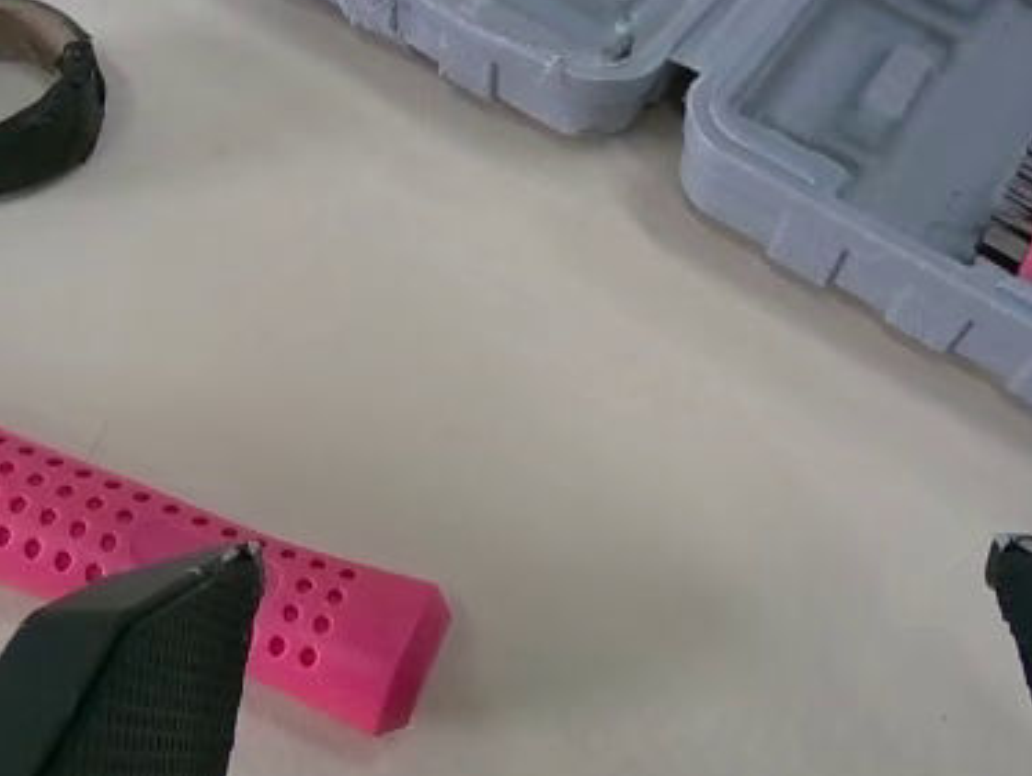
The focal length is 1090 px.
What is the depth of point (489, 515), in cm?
18.2
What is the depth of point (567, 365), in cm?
19.8
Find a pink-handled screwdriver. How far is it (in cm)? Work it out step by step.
Position in the image: (12, 512)
Edges: (20, 589), (68, 456)
Size in the image = √((68 − 20)² + (589 − 456)²) = 141 px
Real size ≈ 2.1 cm
Distance = focal length × real size / size in the image = 1090 × 2.1 / 141 = 16.2 cm
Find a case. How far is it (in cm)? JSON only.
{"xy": [870, 1], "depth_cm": 24.3}
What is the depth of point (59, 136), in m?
0.20
